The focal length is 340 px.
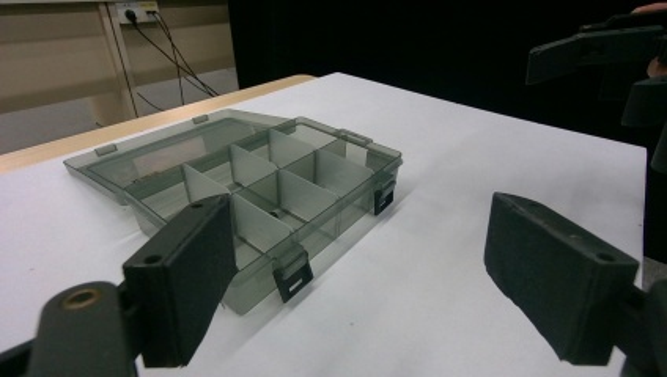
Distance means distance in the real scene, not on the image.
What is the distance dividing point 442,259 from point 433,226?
39mm

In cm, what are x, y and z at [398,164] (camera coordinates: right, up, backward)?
(6.0, 2.1, -30.5)

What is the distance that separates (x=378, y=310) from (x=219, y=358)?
97mm

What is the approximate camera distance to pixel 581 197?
337 mm

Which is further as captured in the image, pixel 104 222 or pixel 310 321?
pixel 104 222

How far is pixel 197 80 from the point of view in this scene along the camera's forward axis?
1693mm

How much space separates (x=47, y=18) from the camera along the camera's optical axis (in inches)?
47.93

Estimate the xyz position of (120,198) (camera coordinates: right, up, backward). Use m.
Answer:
(-0.158, -0.008, -0.253)

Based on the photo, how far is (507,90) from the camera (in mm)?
810

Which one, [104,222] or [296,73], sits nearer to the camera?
[104,222]

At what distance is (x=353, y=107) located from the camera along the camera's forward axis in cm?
51.2

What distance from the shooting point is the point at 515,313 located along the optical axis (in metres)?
0.219

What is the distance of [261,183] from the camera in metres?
0.265

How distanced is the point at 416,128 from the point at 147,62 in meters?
1.489

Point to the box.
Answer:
(260,181)

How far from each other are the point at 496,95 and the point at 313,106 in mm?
542

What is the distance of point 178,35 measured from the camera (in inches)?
61.20

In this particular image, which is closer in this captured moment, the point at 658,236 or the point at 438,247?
the point at 438,247
